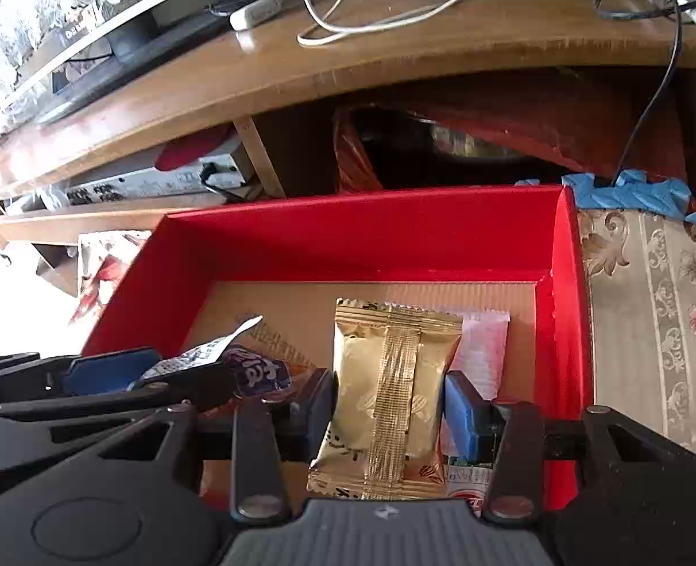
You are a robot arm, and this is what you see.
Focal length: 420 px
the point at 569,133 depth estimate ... 28.9 centimeters.
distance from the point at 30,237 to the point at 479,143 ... 68.3 centimeters.
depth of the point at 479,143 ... 35.0 centimeters.
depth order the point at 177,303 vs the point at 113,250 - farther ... The point at 113,250.
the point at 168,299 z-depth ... 30.1 centimeters.
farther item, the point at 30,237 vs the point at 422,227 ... The point at 30,237.
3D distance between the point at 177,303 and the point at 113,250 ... 17.3 centimeters.
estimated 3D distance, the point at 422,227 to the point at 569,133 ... 16.1 centimeters.
